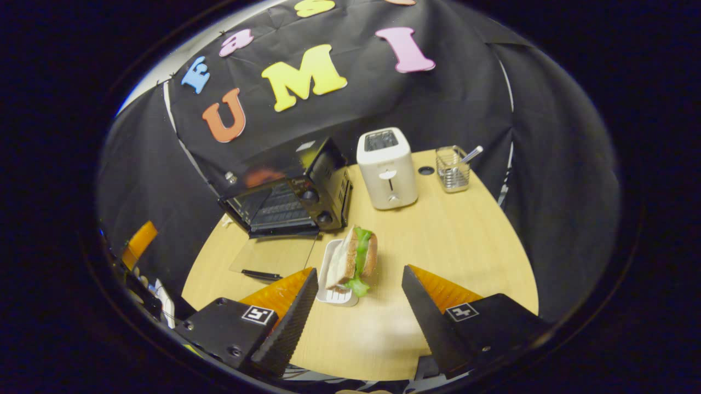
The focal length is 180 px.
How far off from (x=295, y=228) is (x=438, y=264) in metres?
0.373

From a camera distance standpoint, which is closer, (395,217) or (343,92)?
(395,217)

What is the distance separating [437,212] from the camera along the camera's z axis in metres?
0.398

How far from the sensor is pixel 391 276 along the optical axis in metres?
0.307

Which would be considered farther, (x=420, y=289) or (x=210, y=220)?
(x=210, y=220)

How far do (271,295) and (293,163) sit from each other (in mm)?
347

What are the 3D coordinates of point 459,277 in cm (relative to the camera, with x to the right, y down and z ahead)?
(19.6, 15.9, 25.0)

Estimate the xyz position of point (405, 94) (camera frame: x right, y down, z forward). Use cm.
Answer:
(20.3, -45.9, 53.6)

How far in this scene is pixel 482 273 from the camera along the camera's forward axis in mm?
233

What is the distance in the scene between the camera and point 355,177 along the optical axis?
0.660m

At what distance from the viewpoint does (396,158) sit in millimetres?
368

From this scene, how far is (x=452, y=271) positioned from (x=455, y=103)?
685 mm

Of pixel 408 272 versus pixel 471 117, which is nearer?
pixel 408 272

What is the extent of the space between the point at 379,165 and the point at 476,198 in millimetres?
275

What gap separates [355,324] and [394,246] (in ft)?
0.668

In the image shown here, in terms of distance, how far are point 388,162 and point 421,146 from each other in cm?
39.0

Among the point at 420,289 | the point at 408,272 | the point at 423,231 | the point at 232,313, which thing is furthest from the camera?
the point at 423,231

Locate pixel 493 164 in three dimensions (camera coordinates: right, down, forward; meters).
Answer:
(0.711, -0.206, 0.656)

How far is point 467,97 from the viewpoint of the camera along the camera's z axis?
48.1 centimetres

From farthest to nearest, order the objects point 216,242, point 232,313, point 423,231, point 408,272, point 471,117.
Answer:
point 216,242 → point 471,117 → point 423,231 → point 408,272 → point 232,313

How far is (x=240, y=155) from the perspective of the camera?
0.795 metres

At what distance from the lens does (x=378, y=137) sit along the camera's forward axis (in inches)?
18.25

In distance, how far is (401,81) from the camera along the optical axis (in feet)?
1.646
